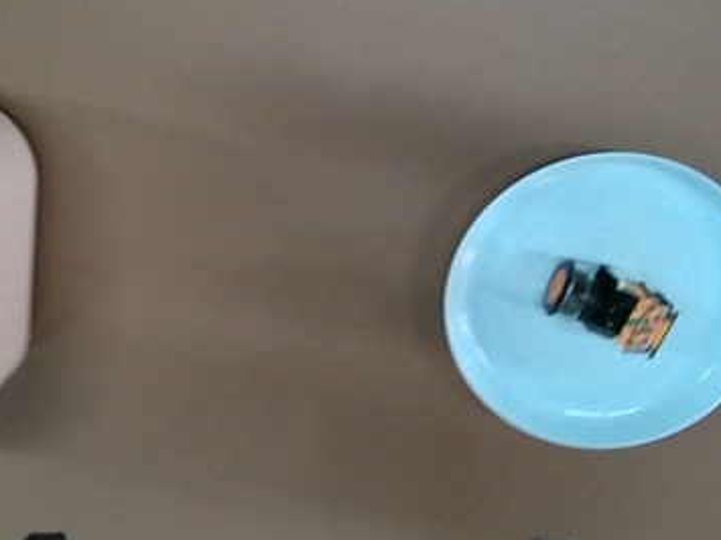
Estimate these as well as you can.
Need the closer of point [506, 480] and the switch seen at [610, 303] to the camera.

the switch seen at [610, 303]

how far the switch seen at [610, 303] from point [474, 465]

152 millimetres

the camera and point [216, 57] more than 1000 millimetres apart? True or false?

false

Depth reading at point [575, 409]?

495 millimetres

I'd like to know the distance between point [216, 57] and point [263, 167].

69 millimetres

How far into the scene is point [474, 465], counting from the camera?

524 millimetres

